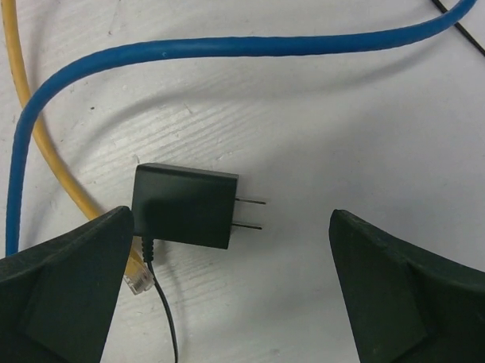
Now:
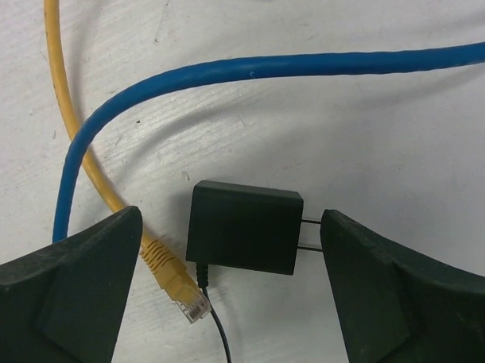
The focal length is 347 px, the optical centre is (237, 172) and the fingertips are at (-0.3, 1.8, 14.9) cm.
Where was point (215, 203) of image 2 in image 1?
[157, 181]
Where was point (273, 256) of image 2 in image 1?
[210, 232]
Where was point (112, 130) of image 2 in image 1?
[67, 114]
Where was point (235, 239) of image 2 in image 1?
[175, 215]
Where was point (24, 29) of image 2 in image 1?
out of view
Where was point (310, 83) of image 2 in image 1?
[250, 74]
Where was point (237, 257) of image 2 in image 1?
[178, 233]
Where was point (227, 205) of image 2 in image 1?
[168, 183]
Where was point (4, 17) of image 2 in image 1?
out of view
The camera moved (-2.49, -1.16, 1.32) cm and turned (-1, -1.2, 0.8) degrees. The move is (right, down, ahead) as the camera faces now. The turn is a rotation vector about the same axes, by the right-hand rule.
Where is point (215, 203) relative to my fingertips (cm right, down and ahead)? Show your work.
Match in image 1: (157, 181)
Lens distortion: small
Without the rotation = (157, 181) rotated by (1, 1.2, -0.8) degrees = (165, 176)
Disparity in x = 165 - 215 = -50 px
Pixels from centre = 165 - 237 = -72 px
Depth = (focal length * move right - pixels from centre * move ahead) / disparity = (347 * (-2.49) - (-72) * 1.32) / (-50) = (-864.03 - (-95.04)) / (-50) = -768.99 / (-50) = 15.4 cm
Right of the camera = (x - centre x) * depth / focal length = (215 - 237) * 15.4 / 347 = -1.0 cm
Down from the camera = (y - centre y) * depth / focal length = (203 - 172) * 15.4 / 347 = 1.4 cm
From the fingertips = (right, down, depth) - fingertips = (-1.0, 1.4, 15.4) - (-0.3, 1.8, 14.9) = (-0.7, -0.4, 0.5) cm
Between the fingers? maybe
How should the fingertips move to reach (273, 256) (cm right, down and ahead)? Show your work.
Match in image 1: (210, 232)
Lens distortion: small
Without the rotation = (210, 232) rotated by (1, 1.2, -0.8) degrees = (218, 226)
Disparity in x = 218 - 273 = -55 px
Pixels from centre = 218 - 237 = -19 px
Depth = (focal length * move right - pixels from centre * move ahead) / disparity = (347 * (-2.49) - (-19) * 1.32) / (-55) = (-864.03 - (-25.08)) / (-55) = -838.95 / (-55) = 15.3 cm
Right of the camera = (x - centre x) * depth / focal length = (273 - 237) * 15.3 / 347 = 1.6 cm
Down from the camera = (y - centre y) * depth / focal length = (256 - 172) * 15.3 / 347 = 3.7 cm
From the fingertips = (right, down, depth) - fingertips = (1.6, 3.7, 15.3) - (-0.3, 1.8, 14.9) = (1.9, 1.9, 0.4) cm
Between the fingers? maybe
